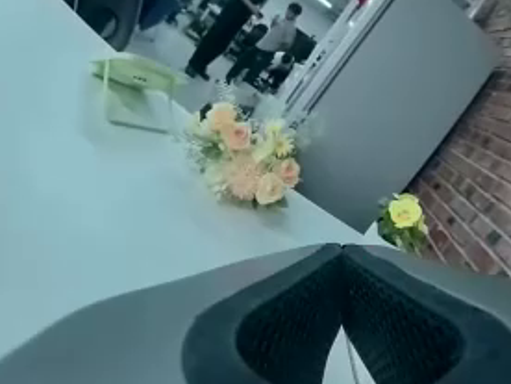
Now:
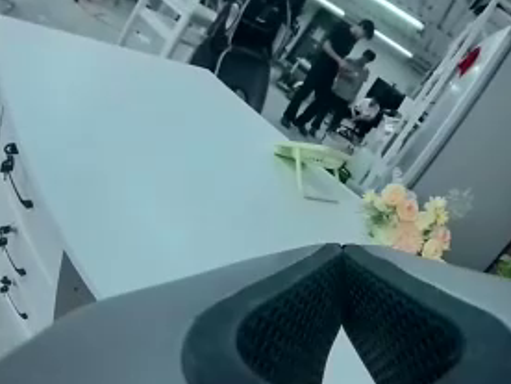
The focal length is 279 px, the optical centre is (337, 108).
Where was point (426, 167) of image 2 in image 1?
[313, 104]
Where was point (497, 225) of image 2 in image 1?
[393, 169]
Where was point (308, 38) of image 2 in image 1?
out of view
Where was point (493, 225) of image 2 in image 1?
[389, 169]
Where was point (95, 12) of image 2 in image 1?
out of view
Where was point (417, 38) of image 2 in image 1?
out of view
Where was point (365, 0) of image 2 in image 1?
out of view
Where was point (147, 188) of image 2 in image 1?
out of view
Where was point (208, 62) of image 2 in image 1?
out of view
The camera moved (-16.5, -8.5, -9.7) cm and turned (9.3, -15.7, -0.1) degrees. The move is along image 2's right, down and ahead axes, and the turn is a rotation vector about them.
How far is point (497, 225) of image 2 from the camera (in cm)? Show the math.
Match in image 1: (393, 169)
Lens distortion: too large to triangulate
Estimated depth ≈ 100.5 cm
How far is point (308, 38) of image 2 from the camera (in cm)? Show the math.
Match in image 1: out of view, so can't triangulate
Estimated depth ≈ 457.1 cm
